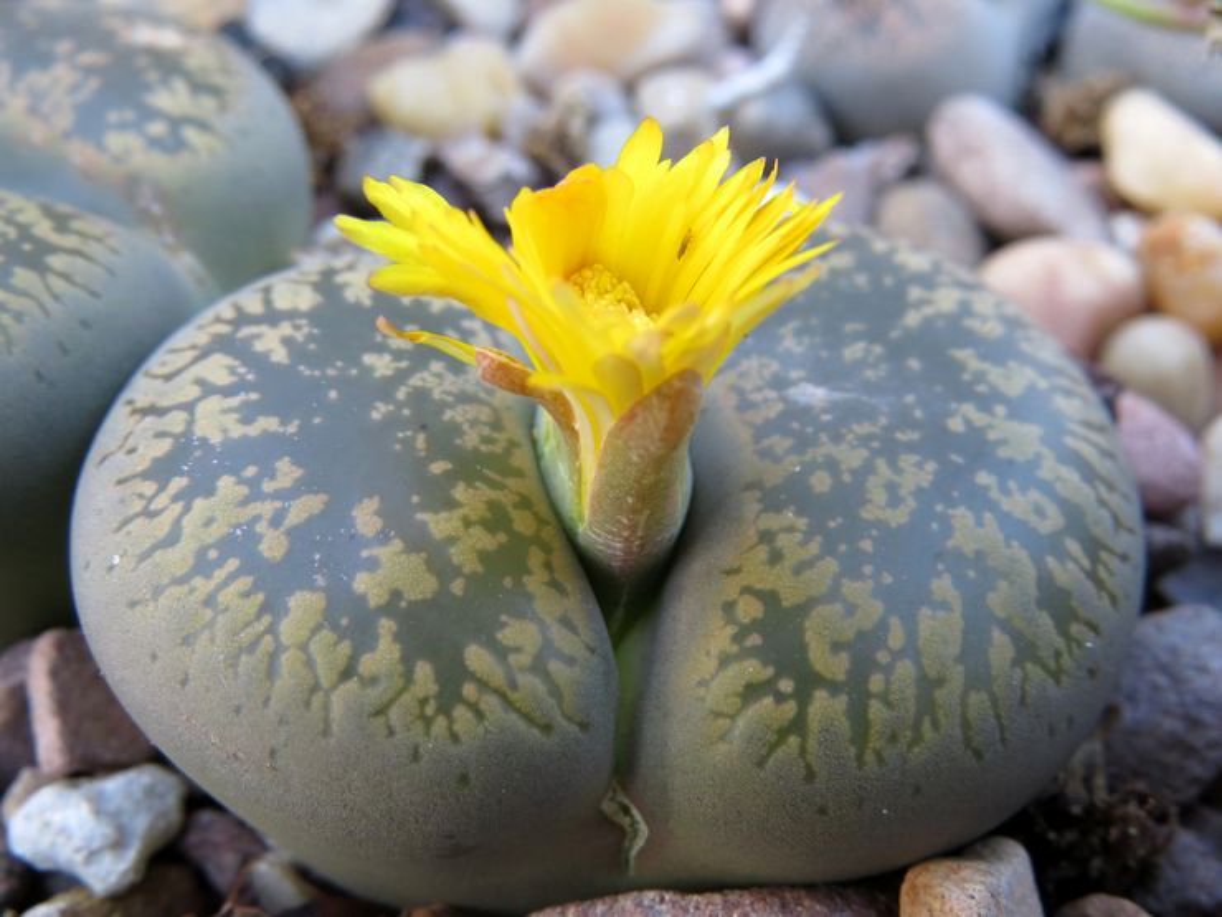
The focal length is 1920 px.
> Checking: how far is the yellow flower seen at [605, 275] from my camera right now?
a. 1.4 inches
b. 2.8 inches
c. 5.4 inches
b
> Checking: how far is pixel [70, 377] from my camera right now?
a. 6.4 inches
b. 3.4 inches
b
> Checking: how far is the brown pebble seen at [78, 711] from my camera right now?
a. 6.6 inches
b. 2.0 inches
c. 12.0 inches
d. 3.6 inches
d
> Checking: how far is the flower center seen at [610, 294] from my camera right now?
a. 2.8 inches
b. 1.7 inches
a
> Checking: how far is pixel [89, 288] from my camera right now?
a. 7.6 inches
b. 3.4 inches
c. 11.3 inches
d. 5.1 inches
b
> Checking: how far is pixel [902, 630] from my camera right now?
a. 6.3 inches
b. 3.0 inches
b
